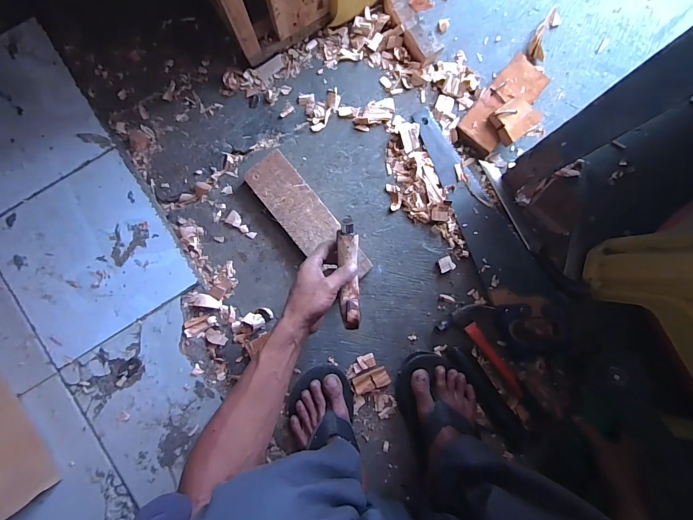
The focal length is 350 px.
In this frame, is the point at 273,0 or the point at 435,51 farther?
the point at 435,51

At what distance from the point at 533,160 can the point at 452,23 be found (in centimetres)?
32.2

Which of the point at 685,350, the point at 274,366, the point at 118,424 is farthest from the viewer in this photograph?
the point at 118,424

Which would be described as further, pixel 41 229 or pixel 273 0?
pixel 41 229

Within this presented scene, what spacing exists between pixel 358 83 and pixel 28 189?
2.064 feet

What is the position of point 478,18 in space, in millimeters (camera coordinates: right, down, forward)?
(248, -453, 659)

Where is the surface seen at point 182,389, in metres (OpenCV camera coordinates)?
(-0.288, 0.228, 0.625)

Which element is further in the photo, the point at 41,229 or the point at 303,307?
the point at 41,229

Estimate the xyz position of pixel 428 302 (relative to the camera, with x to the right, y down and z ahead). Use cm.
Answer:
(15.0, 7.7, 64.2)

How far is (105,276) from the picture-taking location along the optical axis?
0.627 m

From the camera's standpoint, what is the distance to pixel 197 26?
2.180 ft

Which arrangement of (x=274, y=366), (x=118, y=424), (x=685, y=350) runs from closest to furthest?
1. (x=274, y=366)
2. (x=685, y=350)
3. (x=118, y=424)

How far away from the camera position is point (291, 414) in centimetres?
61.7

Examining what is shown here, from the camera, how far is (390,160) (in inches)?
25.60

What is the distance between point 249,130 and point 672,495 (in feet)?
4.193

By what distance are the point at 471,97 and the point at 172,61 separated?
0.562 m

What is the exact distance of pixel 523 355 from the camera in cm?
62.9

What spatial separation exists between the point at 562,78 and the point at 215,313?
77.6 cm

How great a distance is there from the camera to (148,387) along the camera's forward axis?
2.040ft

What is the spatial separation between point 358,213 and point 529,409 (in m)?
0.460

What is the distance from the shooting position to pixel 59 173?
635mm

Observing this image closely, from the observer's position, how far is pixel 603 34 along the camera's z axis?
0.655 m

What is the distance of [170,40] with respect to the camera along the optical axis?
66.6 cm
